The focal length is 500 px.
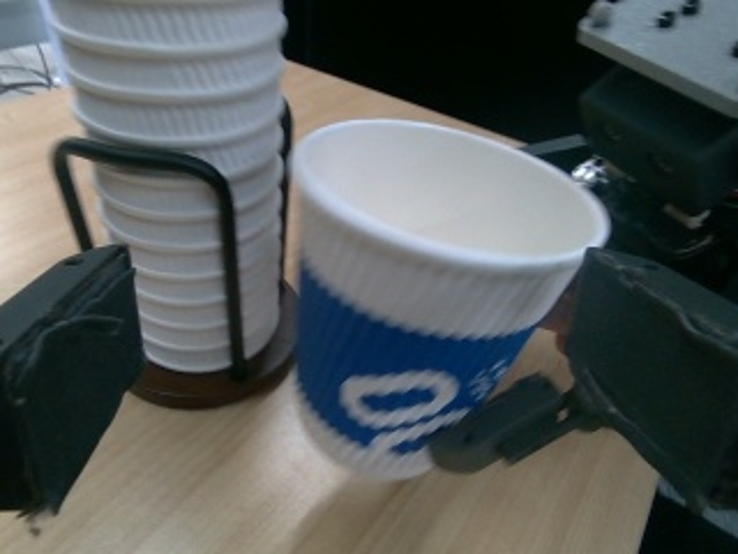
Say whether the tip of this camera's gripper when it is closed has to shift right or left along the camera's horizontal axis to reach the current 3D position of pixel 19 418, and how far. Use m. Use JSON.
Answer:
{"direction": "left", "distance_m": 0.040}

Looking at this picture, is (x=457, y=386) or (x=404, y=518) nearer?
(x=457, y=386)

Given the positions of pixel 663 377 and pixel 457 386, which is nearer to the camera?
pixel 663 377

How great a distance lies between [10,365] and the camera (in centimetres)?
6.0

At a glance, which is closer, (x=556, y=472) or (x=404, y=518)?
(x=404, y=518)

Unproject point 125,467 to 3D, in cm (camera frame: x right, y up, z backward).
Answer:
(-10.6, -8.3, -20.8)

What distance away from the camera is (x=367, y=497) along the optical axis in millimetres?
216

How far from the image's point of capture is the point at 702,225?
0.525ft

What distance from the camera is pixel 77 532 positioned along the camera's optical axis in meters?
0.185

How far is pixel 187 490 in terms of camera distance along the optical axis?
0.205 metres

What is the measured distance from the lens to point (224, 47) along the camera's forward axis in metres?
0.150

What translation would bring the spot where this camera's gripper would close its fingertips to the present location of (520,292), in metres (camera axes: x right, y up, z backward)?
(0.038, -0.008, -0.004)

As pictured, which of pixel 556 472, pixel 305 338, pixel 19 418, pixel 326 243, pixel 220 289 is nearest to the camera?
pixel 19 418

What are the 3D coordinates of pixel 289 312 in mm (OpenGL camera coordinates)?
(-45, -20, -276)

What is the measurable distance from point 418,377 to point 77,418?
7.8 cm

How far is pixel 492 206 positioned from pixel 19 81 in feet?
7.491

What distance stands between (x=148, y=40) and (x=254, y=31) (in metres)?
0.034

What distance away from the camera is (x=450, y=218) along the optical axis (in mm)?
161

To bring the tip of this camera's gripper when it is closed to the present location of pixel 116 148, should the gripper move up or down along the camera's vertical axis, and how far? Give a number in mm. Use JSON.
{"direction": "up", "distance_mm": 38}

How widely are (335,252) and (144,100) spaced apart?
89mm

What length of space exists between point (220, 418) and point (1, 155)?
1.047 feet

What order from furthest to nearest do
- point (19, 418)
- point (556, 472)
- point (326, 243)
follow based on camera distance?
point (556, 472)
point (326, 243)
point (19, 418)

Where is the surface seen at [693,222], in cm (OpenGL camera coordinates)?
(9.7, 1.6, -16.0)

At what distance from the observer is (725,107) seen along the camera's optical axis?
13.1 centimetres

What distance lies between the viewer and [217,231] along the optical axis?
19.0cm

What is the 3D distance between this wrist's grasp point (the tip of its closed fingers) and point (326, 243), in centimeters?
0.9
